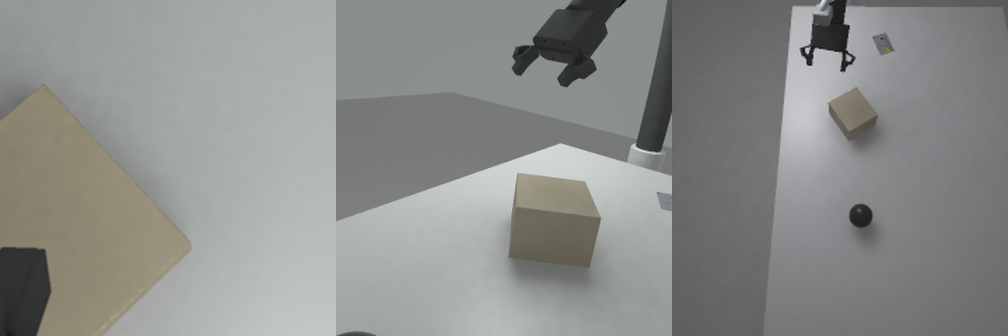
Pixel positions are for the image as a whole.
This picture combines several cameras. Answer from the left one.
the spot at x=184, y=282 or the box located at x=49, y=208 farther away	the spot at x=184, y=282
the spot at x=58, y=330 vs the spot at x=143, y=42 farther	the spot at x=143, y=42
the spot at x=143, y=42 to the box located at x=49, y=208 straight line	147 mm
